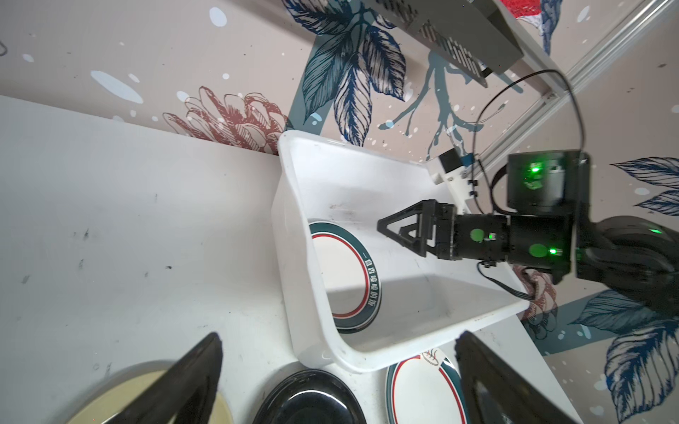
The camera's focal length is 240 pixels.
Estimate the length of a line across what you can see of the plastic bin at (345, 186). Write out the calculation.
True size: about 30.9 cm
Opposite edges: (337, 141), (420, 352)
Size in pixels = sqrt((420 - 337)^2 + (352 - 141)^2) = 227 px
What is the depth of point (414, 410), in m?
0.354
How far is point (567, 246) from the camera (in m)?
0.245
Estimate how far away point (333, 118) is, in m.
0.551
